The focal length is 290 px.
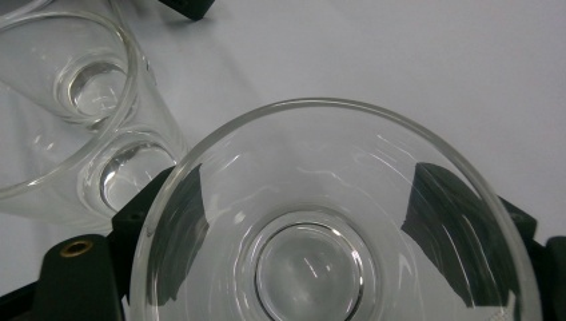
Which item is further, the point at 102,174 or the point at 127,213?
the point at 102,174

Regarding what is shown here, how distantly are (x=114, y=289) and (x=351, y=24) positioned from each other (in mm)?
219

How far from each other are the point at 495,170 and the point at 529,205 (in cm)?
2.3

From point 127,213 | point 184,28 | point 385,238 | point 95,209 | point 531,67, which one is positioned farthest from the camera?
point 184,28

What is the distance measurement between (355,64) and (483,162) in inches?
3.86

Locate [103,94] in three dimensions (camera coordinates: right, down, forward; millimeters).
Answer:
(-119, -44, 191)

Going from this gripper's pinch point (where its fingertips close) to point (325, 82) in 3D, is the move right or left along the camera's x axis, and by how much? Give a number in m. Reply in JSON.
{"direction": "right", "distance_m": 0.019}

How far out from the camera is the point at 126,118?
0.603ft

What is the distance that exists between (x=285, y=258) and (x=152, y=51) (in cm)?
18.1

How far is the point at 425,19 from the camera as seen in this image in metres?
0.211

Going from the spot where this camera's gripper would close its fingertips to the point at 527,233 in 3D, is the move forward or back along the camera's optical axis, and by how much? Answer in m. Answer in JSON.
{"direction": "back", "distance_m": 0.047}

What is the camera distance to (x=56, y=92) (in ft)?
0.587

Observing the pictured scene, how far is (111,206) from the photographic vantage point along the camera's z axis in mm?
162

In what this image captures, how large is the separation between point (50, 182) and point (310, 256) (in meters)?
0.153

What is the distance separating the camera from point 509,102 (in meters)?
0.177

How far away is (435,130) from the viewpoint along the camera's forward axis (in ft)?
0.565

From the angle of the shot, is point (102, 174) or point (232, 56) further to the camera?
point (232, 56)

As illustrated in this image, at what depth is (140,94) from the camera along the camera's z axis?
0.636 ft

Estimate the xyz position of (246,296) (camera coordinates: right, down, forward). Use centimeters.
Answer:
(-1.5, 5.7, 12.1)

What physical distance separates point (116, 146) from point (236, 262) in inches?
4.23

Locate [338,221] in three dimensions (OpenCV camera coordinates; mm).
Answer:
(27, 29, 139)

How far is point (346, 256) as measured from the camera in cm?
12.6

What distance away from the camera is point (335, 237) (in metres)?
0.132

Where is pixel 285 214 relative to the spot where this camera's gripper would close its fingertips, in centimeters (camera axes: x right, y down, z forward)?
(-0.8, 2.0, 3.0)

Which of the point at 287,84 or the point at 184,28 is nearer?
the point at 287,84

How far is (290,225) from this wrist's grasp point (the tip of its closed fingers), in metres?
0.036

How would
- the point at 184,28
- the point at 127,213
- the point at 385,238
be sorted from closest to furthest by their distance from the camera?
the point at 127,213 < the point at 385,238 < the point at 184,28
